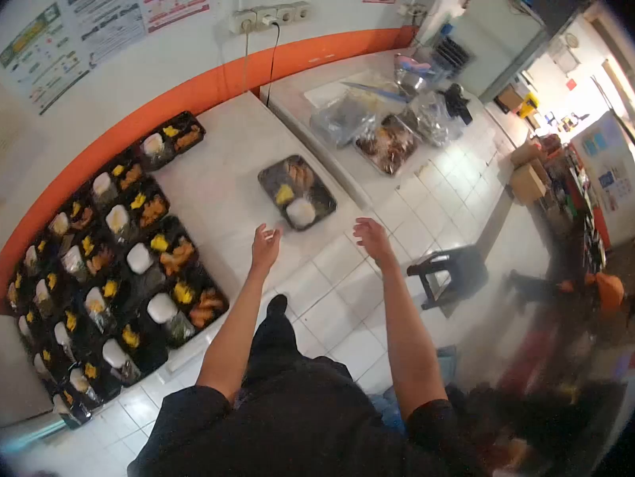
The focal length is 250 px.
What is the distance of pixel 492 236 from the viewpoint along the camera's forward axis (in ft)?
6.751

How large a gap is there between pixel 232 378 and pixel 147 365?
16.08 inches

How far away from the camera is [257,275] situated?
529mm

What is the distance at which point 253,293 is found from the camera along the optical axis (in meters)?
0.509

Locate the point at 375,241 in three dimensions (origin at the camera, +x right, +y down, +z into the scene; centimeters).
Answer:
(12.9, 0.8, 53.9)

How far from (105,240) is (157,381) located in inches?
18.55

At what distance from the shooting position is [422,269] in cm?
172.4

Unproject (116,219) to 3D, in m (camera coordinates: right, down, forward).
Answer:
(-0.637, -0.056, 0.580)

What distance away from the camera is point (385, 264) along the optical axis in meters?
0.514

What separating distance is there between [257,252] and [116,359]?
0.572 metres

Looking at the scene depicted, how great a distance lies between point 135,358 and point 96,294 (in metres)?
0.235

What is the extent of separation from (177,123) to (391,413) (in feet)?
3.478

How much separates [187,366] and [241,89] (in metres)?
1.079

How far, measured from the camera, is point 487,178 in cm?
236.4

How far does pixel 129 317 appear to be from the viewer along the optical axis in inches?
21.18

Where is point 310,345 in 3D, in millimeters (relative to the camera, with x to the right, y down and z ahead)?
(-41, 689, 1477)

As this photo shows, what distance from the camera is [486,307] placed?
1.738m

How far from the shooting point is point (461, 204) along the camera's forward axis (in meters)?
2.096
